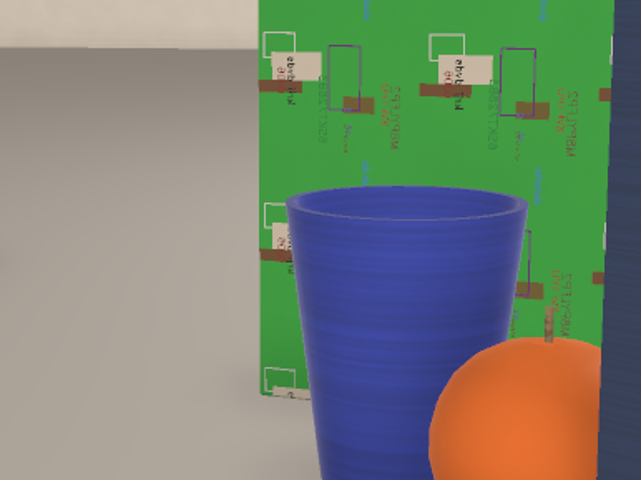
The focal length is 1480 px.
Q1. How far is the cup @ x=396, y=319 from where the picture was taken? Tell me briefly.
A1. I'd estimate 44.7 cm.

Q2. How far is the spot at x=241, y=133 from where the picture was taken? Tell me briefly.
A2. I'd estimate 160.9 cm.

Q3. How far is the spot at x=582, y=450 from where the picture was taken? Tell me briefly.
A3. I'd estimate 39.2 cm.

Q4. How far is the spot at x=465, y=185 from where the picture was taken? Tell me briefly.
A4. I'd estimate 54.4 cm.

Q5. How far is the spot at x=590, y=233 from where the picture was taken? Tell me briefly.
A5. I'd estimate 53.1 cm.

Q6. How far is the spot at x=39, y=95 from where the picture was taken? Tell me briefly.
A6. I'd estimate 215.2 cm.

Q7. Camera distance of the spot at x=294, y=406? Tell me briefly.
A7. Maybe 57.4 cm.

